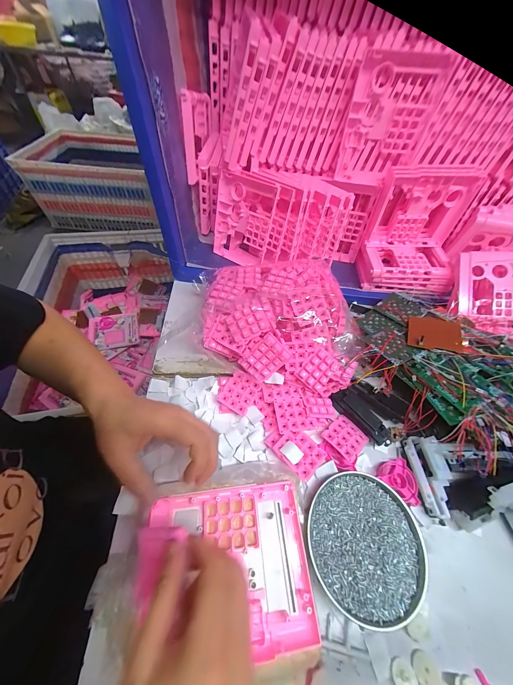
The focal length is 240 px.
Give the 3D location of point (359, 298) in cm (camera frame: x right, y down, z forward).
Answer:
(21.9, -9.4, 50.6)

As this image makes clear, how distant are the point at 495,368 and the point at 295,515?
0.35 meters

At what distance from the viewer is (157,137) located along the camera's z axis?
34.5 cm

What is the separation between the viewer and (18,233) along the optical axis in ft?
5.55

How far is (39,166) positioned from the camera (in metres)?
1.41

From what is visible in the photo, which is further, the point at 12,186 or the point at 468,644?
the point at 12,186

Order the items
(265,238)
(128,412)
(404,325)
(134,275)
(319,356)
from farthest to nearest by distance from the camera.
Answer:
(134,275) → (265,238) → (404,325) → (319,356) → (128,412)

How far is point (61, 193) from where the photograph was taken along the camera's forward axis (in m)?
1.55

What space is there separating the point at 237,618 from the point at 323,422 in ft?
0.82

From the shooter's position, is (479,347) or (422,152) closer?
(479,347)

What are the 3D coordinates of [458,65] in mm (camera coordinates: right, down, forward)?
(293, -402, 346)

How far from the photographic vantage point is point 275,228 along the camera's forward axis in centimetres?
47.6

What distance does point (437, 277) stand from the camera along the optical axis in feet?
1.56

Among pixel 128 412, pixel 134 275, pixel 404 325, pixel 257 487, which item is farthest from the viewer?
pixel 134 275

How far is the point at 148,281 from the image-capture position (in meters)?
1.17

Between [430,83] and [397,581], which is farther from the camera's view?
[430,83]

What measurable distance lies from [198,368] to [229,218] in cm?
33.1

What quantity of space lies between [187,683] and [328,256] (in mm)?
552

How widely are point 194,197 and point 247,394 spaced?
0.44 metres

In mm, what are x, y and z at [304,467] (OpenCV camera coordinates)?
(65, 167, 318)

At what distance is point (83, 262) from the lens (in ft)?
3.67

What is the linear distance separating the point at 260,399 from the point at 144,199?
170.7cm

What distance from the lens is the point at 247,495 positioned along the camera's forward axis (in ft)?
0.94
